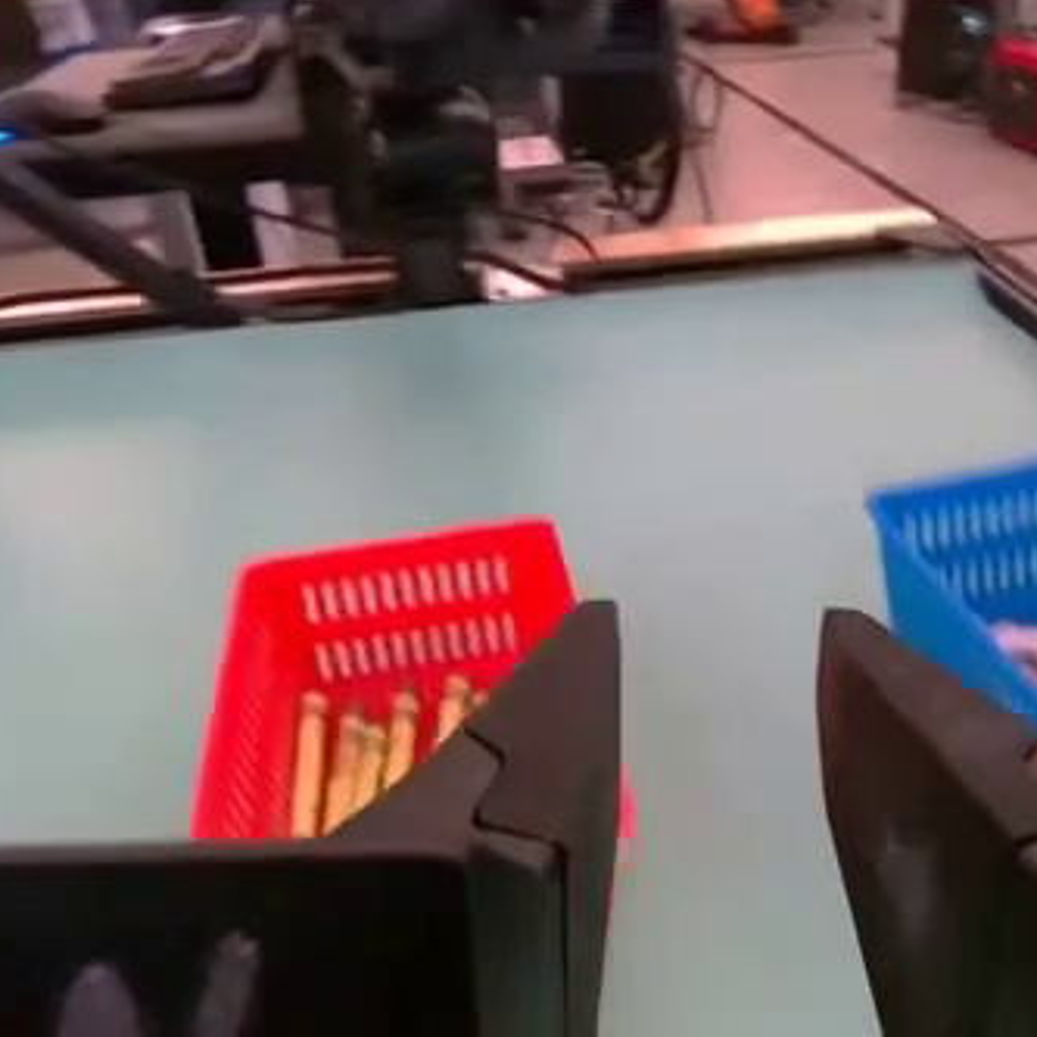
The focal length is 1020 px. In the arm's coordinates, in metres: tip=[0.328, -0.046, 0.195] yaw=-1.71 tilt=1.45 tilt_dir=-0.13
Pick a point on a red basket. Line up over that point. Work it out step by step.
Red basket: at (381, 674)
Where the gripper would land: below the picture
Error right in the picture ≈ -0.110 m
Error up in the picture ≈ 0.214 m
Picture right, in the arm's axes = (cos(yaw), sin(yaw)) = (cos(-1.71), sin(-1.71)) = (-0.139, -0.990)
Picture up, in the arm's axes = (-sin(yaw), cos(yaw)) = (0.990, -0.139)
Move = error right * picture right + error up * picture up = -0.110 * (-0.139, -0.990) + 0.214 * (0.990, -0.139) = (0.227, 0.079) m
Goal = tip + move = (0.328, -0.046) + (0.227, 0.079) = (0.555, 0.033) m
Distance to move = sqrt(0.227^2 + 0.079^2) = 0.240 m
Lined up to begin with (within 0.02 m)? 0.240 >= 0.02, so no
